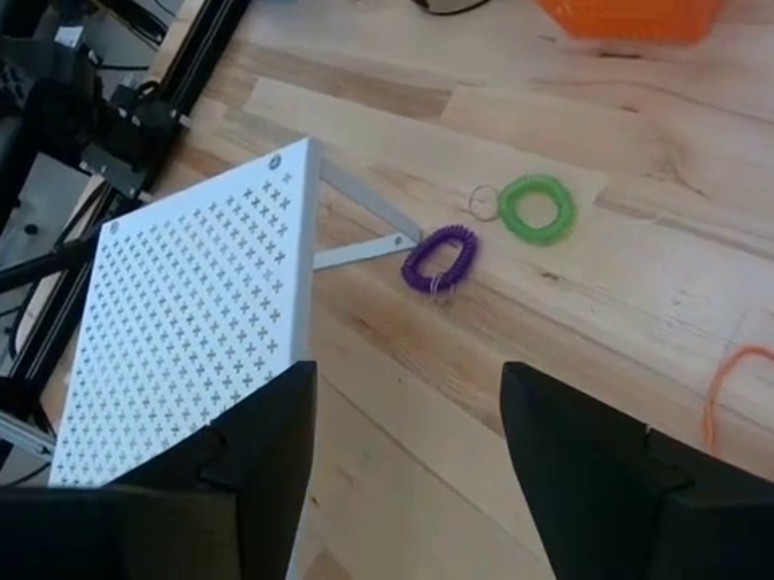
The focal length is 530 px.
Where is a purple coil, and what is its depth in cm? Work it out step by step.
Position in the image: (426, 284)
Edge pixels: (414, 287), (471, 230)
Apparent size = √((471 - 414)² + (287 - 230)²) = 81 px
Actual size ≈ 5.8 cm
Depth = focal length · actual size / apparent size = 530 · 5.8 / 81 = 38.0 cm
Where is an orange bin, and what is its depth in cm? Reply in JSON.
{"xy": [640, 26], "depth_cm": 32.1}
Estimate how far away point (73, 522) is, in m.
0.035
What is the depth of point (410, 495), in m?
0.347
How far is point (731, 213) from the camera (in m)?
0.284
